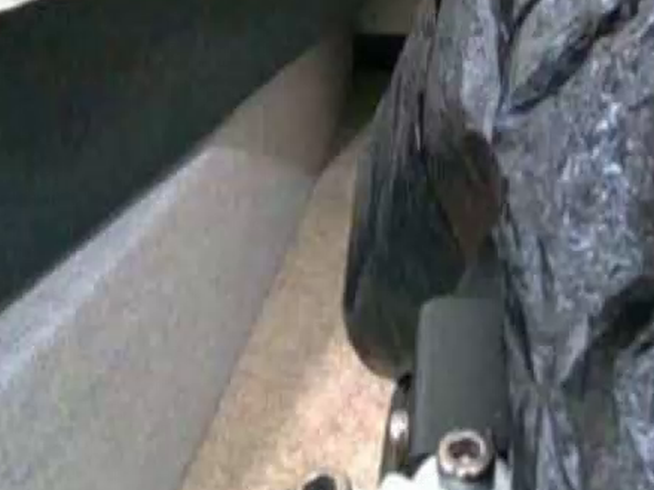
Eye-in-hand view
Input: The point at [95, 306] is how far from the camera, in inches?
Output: 18 inches, roughly.
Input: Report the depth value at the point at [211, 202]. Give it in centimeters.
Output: Maybe 59 centimeters.
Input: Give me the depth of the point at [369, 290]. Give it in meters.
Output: Roughly 0.17 meters.
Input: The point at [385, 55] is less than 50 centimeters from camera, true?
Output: no
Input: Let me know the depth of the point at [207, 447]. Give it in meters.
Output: The point at [207, 447] sits about 0.58 meters away.
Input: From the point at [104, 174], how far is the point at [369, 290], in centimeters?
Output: My estimate is 33 centimeters.
